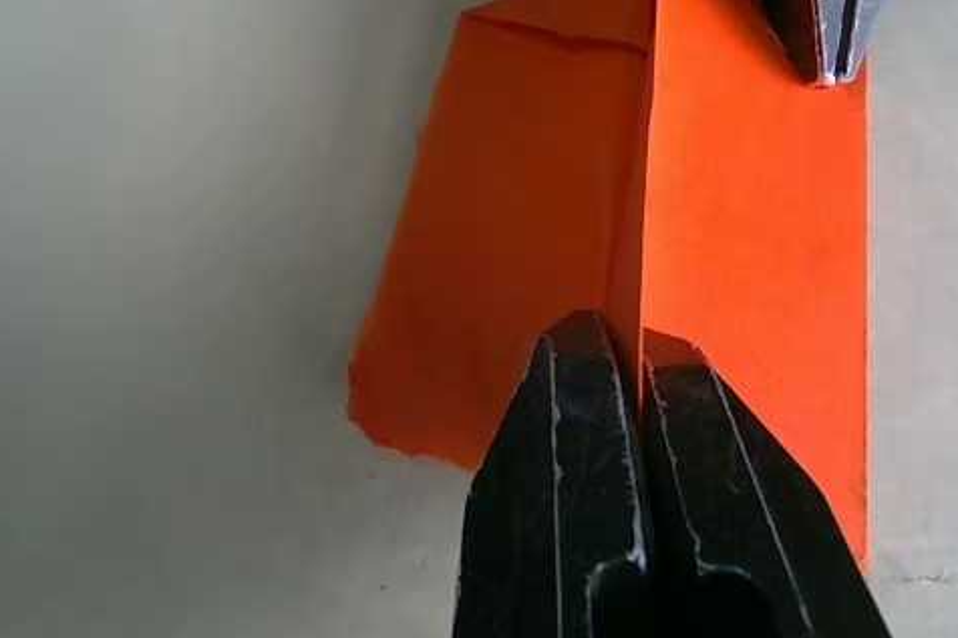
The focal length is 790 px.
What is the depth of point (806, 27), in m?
0.129
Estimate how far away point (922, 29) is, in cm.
15.5
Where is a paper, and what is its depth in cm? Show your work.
Pixel: (582, 194)
Edge pixels: (423, 133), (864, 236)
Apparent size = √((864 − 423)² + (236 − 133)²) = 453 px
Real size ≈ 7.5 cm
Depth = focal length × real size / apparent size = 790 × 7.5 / 453 = 13.1 cm
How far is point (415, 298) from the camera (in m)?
0.124
